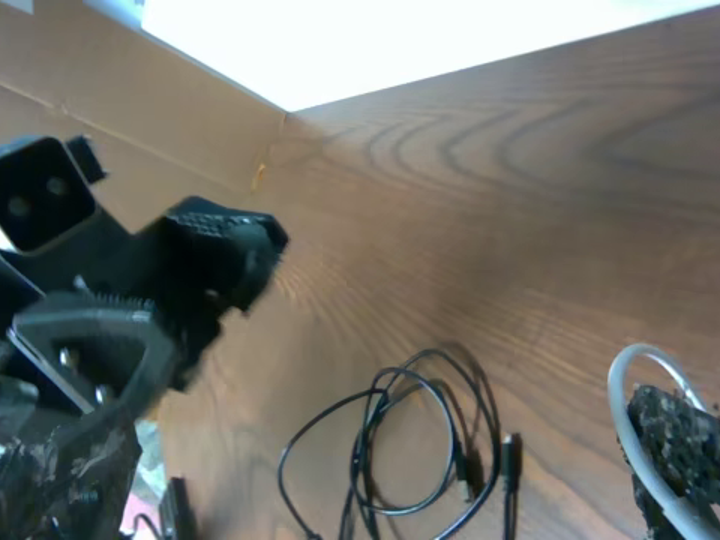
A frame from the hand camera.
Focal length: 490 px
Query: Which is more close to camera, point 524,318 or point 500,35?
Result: point 524,318
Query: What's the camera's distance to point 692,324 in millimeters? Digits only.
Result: 268
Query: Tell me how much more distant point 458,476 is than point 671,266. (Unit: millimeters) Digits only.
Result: 67
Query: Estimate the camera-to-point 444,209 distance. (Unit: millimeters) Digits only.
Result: 499
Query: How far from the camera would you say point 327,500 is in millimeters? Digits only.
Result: 491
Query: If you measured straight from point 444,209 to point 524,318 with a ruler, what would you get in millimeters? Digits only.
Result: 170
